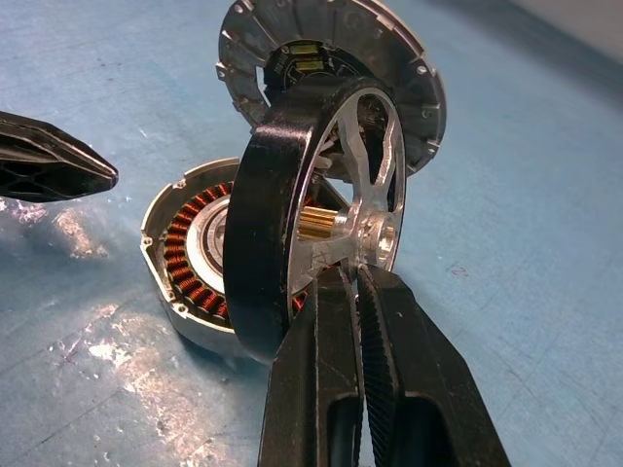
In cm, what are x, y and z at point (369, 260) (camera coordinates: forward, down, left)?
(11.8, 0.8, -1.9)

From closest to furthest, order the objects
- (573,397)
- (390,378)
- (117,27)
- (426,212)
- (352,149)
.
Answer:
(390,378) < (352,149) < (573,397) < (426,212) < (117,27)

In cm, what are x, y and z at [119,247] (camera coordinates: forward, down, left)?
(18.8, 0.7, 9.3)

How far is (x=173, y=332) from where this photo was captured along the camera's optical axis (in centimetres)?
16.7

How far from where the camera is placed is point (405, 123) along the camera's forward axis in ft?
0.46

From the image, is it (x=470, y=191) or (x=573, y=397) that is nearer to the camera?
(x=573, y=397)

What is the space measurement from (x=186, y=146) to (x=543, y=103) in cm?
32.2

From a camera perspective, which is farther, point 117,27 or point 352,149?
point 117,27

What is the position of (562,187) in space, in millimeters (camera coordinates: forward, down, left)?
(279, -34, -187)

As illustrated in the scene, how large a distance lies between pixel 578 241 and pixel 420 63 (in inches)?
7.82

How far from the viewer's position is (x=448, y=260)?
0.22 m

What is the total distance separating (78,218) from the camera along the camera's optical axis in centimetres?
19.4

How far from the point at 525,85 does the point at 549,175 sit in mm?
133

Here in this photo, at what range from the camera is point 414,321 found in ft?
0.24

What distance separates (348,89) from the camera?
9.2cm

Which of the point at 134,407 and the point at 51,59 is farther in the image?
the point at 51,59

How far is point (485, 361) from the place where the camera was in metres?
0.18

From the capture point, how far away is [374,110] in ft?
0.37

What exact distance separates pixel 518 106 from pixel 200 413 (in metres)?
0.35

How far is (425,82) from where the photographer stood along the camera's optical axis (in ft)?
0.40

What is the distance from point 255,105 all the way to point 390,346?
13.3cm

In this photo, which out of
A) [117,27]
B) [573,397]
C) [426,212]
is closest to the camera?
[573,397]
